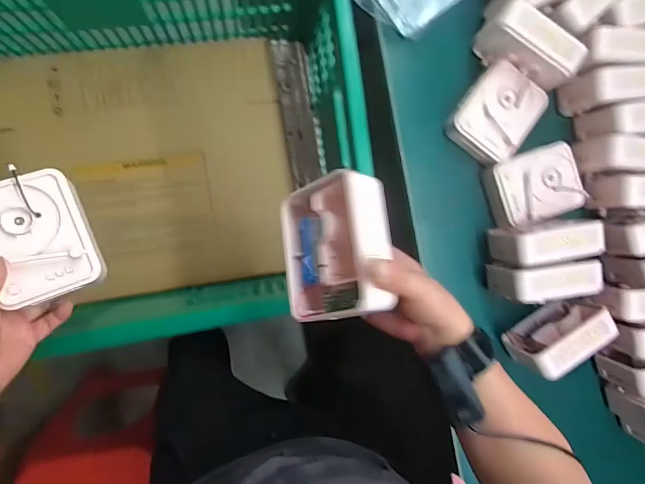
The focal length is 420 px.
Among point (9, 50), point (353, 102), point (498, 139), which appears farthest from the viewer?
point (9, 50)

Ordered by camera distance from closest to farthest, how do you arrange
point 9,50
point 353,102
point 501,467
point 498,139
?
1. point 501,467
2. point 353,102
3. point 498,139
4. point 9,50

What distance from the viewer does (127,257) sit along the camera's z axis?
2.214 feet

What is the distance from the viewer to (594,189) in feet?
2.068

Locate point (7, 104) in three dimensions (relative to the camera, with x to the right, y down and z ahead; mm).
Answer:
(-499, -217, 667)

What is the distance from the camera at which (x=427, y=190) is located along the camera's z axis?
2.396 feet

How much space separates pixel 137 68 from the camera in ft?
2.364

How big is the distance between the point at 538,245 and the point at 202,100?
23.30 inches

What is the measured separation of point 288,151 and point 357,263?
0.470m

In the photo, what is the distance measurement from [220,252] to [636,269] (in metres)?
0.636

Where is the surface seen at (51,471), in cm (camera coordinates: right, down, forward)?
(-54.7, 46.3, 84.8)

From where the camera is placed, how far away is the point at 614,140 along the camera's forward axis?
579 mm

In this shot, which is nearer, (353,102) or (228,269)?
(353,102)

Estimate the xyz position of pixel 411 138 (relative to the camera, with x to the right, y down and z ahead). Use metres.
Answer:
(0.156, -0.182, 0.741)

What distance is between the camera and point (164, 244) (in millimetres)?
701

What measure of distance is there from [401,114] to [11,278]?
2.001ft

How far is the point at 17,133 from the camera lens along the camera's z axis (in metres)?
0.677

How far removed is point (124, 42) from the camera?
69.1cm

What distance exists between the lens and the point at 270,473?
0.423 m

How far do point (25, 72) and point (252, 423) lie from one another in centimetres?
65.6

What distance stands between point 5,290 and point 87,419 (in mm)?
804

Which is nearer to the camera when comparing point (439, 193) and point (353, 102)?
point (353, 102)

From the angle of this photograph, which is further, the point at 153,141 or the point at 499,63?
the point at 153,141
